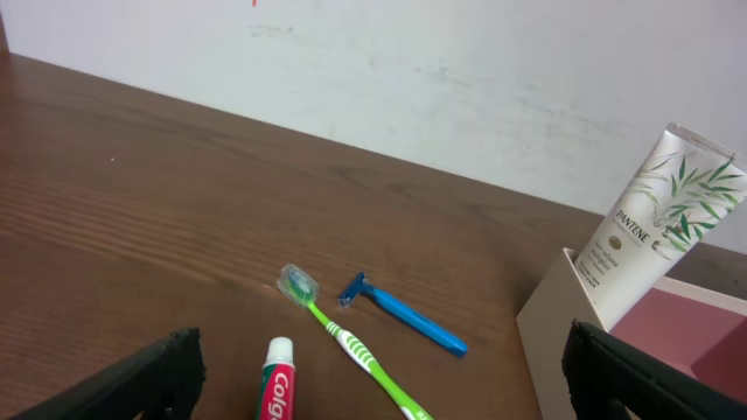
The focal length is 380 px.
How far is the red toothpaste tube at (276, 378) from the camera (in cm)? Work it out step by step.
Actual size ≈ 1.9 cm
Edges: (262, 377), (294, 380)
Size in pixels = sqrt((294 - 262)^2 + (380 - 377)^2) = 32 px
Depth = focal length * actual size / size in pixels = 380 * 1.9 / 32 = 22.6 cm
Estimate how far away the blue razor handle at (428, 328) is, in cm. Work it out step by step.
Actual size ≈ 9.9 cm
Edges: (365, 288), (465, 352)
Size in pixels = sqrt((465 - 365)^2 + (352 - 288)^2) = 119 px
Depth = focal length * actual size / size in pixels = 380 * 9.9 / 119 = 31.6 cm
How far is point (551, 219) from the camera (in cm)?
58.8
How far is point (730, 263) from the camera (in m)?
0.64
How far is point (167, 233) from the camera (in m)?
0.34
